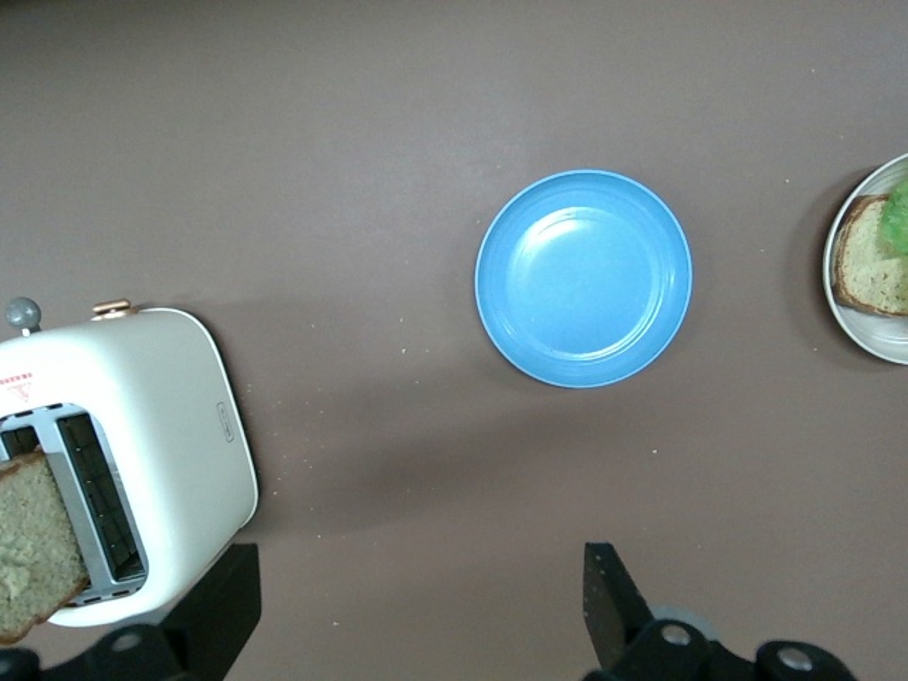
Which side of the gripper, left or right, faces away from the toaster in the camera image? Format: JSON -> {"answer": "right"}
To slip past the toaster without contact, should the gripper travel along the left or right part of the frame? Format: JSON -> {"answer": "right"}
